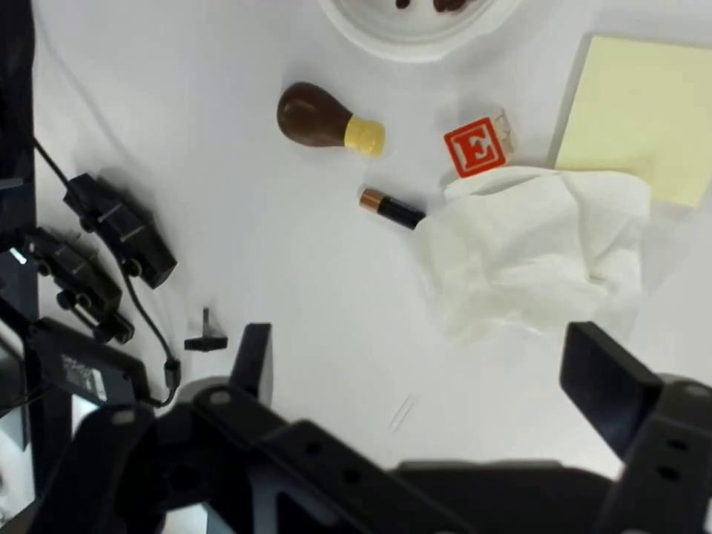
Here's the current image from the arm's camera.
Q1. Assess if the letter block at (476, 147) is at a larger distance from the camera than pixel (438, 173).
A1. No.

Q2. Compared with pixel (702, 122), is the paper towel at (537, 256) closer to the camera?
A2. No.

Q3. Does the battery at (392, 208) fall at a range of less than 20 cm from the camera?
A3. No.

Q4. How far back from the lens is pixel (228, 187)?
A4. Roughly 47.2 cm.

